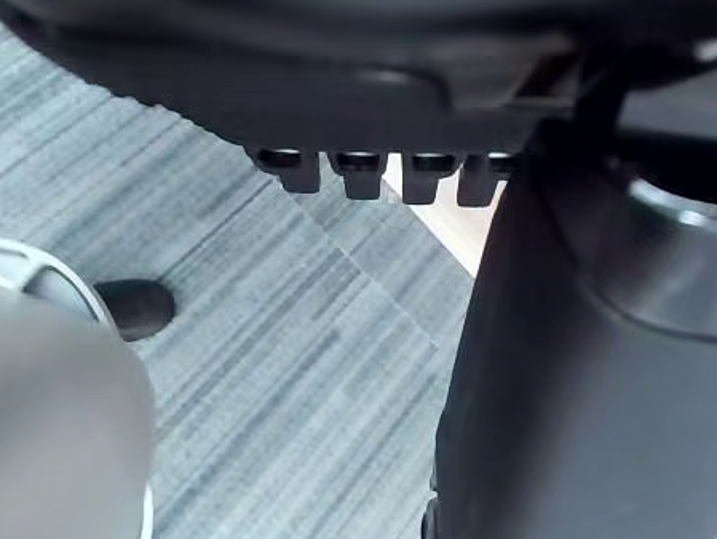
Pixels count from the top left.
**Is point column 16, row 519 more than 0.3 meters from where the picture was taken? Return a boolean.**
False

**Which is the closer of the two, point column 131, row 159 or point column 10, row 511?**
Point column 10, row 511.

**Along the viewing direction, how far away is point column 415, row 178? No need to be exact.**
0.11 meters.

